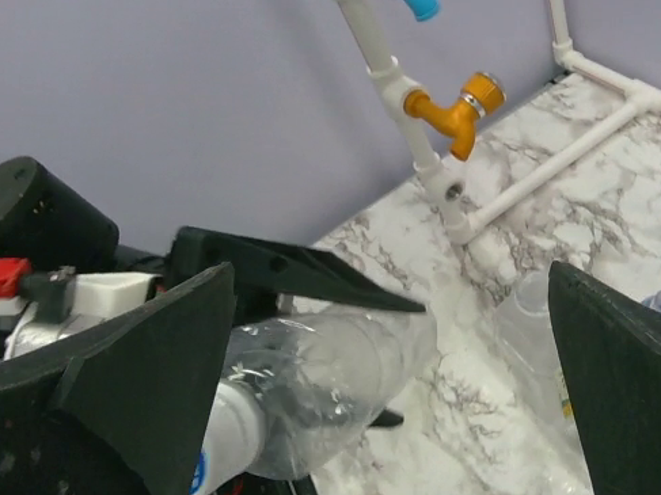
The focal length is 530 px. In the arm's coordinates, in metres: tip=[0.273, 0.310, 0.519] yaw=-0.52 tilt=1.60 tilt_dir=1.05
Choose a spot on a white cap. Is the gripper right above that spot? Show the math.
White cap: pixel (235, 427)
Going straight down, the gripper lands: below the picture
Offset right in the picture ≈ -0.059 m
Offset up in the picture ≈ -0.027 m, after correcting for the viewing angle (in raw pixels, the point is above the landing spot)
Picture right, in the arm's axes = (cos(yaw), sin(yaw)) = (cos(-0.52), sin(-0.52)) = (0.868, -0.497)
Picture up, in the arm's axes = (-sin(yaw), cos(yaw)) = (0.497, 0.868)
Move = offset right × picture right + offset up × picture up = -0.059 × (0.868, -0.497) + (-0.027) × (0.497, 0.868) = (-0.065, 0.006) m
New position = tip + move = (0.273, 0.310) + (-0.065, 0.006) = (0.208, 0.316) m
Distance to move = √((-0.065)² + 0.006²) = 0.065 m
Lined up (within 0.02 m)? 0.065 ≥ 0.02, so no
